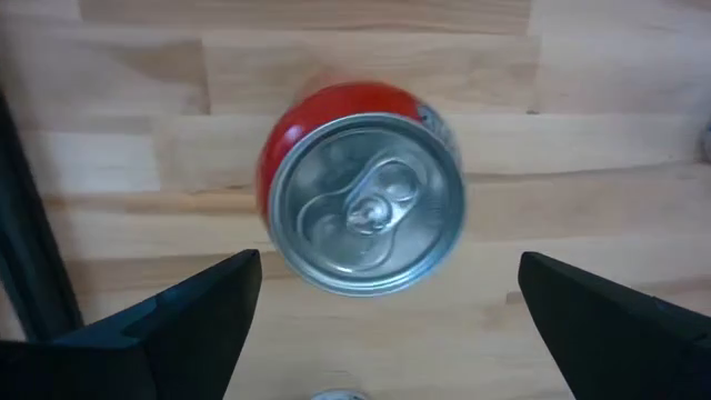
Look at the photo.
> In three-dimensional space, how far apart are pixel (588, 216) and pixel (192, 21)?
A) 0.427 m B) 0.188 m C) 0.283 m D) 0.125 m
C)
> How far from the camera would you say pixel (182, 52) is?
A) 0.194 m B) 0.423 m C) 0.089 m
A)
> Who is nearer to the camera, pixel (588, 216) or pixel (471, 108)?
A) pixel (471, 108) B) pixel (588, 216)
A)
